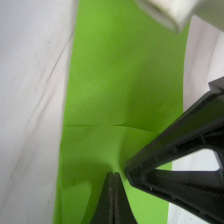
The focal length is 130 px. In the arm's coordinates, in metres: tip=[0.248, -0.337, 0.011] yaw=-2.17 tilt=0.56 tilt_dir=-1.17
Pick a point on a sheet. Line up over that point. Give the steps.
Sheet: at (119, 77)
Where the gripper would land: (110, 178)
Offset right in the image ≈ 0.008 m
Offset up in the image ≈ 0.073 m
Image right, in the arm's axes = (cos(yaw), sin(yaw)) = (cos(-2.17), sin(-2.17)) = (-0.564, -0.826)
Image up, in the arm's axes = (-sin(yaw), cos(yaw)) = (0.826, -0.564)
Move = offset right × image right + offset up × image up = 0.008 × (-0.564, -0.826) + 0.073 × (0.826, -0.564) = (0.056, -0.048) m
Goal = tip + move = (0.248, -0.337) + (0.056, -0.048) = (0.304, -0.385) m
Length of the move = √(0.056² + (-0.048)²) = 0.074 m
Already lined up (within 0.02 m)? 0.074 ≥ 0.02, so no
